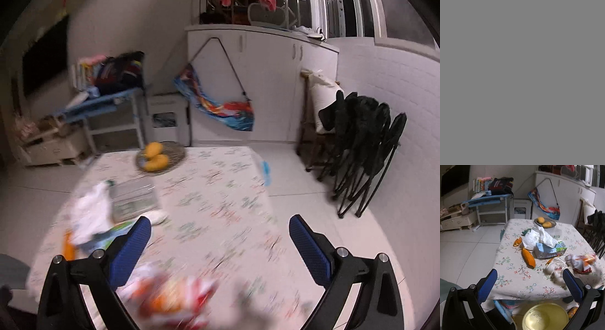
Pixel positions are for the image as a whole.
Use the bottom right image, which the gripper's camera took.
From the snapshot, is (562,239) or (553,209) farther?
(553,209)

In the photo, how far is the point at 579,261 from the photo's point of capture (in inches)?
8.93

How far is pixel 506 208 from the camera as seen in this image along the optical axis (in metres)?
1.256

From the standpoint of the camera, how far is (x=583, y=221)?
1101mm

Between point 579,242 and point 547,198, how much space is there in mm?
1024

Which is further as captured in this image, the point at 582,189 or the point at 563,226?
the point at 582,189

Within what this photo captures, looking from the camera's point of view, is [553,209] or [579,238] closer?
[579,238]

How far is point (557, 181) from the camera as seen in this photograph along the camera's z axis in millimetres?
854

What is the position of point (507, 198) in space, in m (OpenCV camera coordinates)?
(-0.263, -0.806, 1.151)

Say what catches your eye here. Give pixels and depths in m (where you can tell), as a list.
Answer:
- blue desk (488, 199): 0.953 m
- crumpled paper wad (556, 267): 0.229 m
- floral cloth (517, 279): 0.226 m
- yellow bin (545, 318)

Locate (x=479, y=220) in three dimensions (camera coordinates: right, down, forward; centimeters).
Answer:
(-87.2, -53.6, 139.2)

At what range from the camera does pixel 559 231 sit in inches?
13.91

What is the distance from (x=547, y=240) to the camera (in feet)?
0.949

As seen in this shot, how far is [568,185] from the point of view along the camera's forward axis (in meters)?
0.862

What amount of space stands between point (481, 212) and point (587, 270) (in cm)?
167.1

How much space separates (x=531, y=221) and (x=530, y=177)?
1.130 metres

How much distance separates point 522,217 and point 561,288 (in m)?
1.303

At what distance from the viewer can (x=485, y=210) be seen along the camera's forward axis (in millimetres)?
1389
